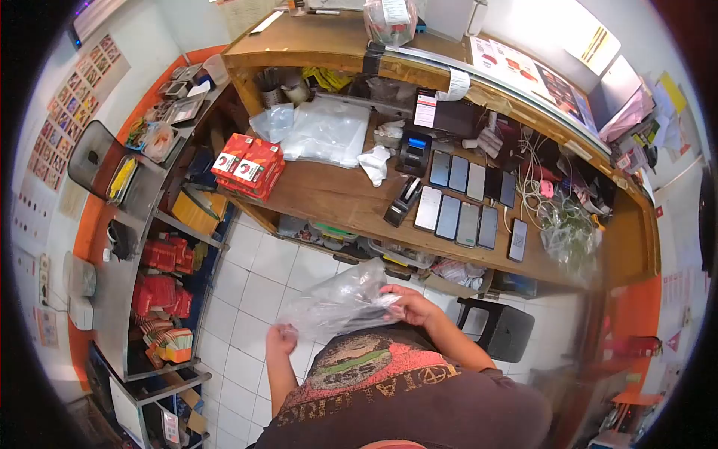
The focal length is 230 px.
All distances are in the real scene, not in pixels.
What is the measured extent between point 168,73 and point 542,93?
8.013ft

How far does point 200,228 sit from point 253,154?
100.2 centimetres

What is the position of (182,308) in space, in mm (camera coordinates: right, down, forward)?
(-1311, 646, 1173)

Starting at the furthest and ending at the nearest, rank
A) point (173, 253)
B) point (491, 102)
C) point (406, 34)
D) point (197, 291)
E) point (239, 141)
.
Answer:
point (197, 291) → point (173, 253) → point (239, 141) → point (491, 102) → point (406, 34)

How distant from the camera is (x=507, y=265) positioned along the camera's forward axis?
0.749m

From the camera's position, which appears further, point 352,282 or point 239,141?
point 239,141

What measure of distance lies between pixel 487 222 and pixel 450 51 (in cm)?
62.0

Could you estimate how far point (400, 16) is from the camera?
37.9 centimetres

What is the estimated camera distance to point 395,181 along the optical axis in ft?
2.685

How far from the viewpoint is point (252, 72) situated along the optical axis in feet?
2.424

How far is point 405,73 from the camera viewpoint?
1.767 feet

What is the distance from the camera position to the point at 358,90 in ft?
2.890

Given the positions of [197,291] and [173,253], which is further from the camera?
[197,291]

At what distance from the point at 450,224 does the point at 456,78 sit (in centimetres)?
48.7

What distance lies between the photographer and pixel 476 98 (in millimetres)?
529

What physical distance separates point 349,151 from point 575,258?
119.3 centimetres

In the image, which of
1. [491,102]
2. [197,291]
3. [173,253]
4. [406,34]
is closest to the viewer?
[406,34]

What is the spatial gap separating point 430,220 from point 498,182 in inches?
14.62

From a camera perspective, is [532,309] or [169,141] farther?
[532,309]

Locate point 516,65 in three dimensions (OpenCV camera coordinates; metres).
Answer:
(0.554, -0.562, 0.565)

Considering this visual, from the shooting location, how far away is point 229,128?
1.566 m

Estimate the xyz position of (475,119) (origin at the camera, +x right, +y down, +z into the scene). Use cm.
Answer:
(47.1, -42.4, 83.4)

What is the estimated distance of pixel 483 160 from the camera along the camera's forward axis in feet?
2.854
